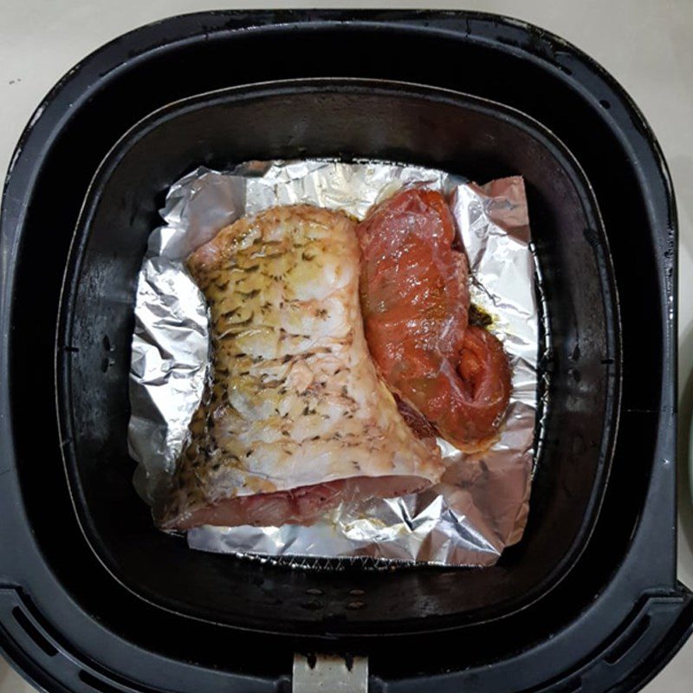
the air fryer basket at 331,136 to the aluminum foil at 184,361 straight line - 4.3 inches.
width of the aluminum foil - 7.3 inches.
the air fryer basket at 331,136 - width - 8.4 inches.
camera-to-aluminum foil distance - 17.2 inches.
